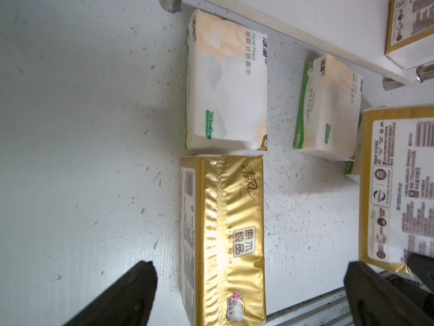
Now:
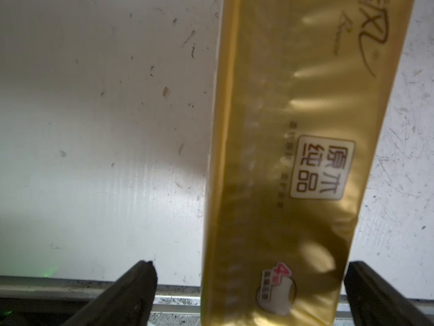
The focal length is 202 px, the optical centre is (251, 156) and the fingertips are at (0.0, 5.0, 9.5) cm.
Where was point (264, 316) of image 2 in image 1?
[232, 324]
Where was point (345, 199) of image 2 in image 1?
[256, 250]
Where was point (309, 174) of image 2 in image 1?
[239, 245]
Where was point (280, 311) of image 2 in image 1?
[238, 319]
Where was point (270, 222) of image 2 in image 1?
[227, 272]
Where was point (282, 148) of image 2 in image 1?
[227, 237]
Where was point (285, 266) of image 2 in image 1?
[237, 293]
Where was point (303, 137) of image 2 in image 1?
[234, 231]
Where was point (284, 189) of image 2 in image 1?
[231, 255]
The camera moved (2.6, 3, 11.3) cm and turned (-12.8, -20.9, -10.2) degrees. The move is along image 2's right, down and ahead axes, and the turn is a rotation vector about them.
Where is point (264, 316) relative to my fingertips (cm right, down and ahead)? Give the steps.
Same point in image 1: (232, 324)
Lens distortion: small, but non-square pixels can throw off triangulation
Depth ≈ 9.2 cm
Right of the camera ≈ 0.6 cm
Down from the camera ≈ 6.9 cm
Offset = (right, down, depth) - fingertips = (0.6, 6.9, 9.2) - (0.0, 5.0, 9.5) = (0.6, 1.9, -0.3) cm
Would the fingertips close on that exact spot? maybe
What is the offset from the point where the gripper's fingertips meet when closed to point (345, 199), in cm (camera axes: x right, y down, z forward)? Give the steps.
Same point in image 1: (256, 250)
Lens distortion: small
With the camera's turn undone = (256, 250) rotated by (12.8, 20.9, 10.2) degrees = (317, 209)
Shift in x = 317 - 345 = -28 px
Pixels from centre = 317 - 251 = 66 px
Depth = (focal length * move right - pixels from centre * move ahead) / shift = (202 * 2.6 - 66 * 11.3) / (-28) = (525.2 - 745.8) / (-28) = -220.6 / (-28) = 7.9 cm
Right of the camera = (x - centre x) * depth / focal length = (345 - 251) * 7.9 / 202 = 3.7 cm
Down from the camera = (y - centre y) * depth / focal length = (199 - 156) * 7.9 / 202 = 1.7 cm
Offset = (right, down, depth) - fingertips = (3.7, 1.7, 7.9) - (0.0, 5.0, 9.5) = (3.7, -3.3, -1.6) cm
Would the fingertips close on that exact spot? no
